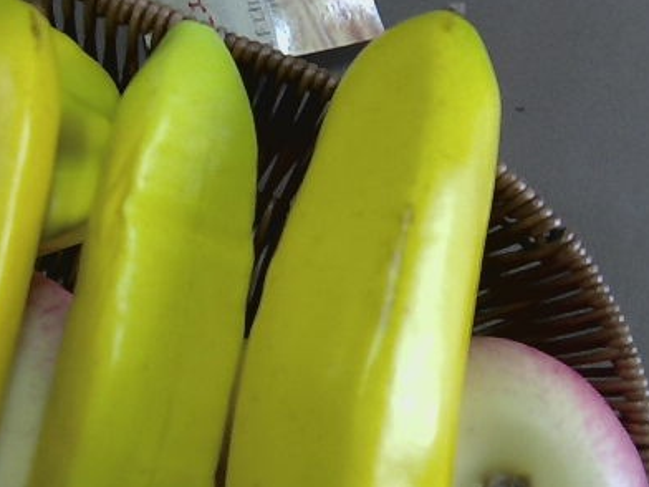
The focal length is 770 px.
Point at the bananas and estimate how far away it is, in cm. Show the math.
Location: (356, 333)
Endpoints: (258, 312), (471, 333)
Apparent span = sqrt((471 - 258)**2 + (333 - 312)**2) = 214 px
Physical span ~ 4.1 cm
Distance from the camera = focal length * physical span / apparent span = 770 * 4.1 / 214 = 14.8 cm
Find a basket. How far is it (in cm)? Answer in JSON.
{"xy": [573, 317], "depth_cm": 20.6}
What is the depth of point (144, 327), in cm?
14.3
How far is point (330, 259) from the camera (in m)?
0.145
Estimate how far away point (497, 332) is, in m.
0.221
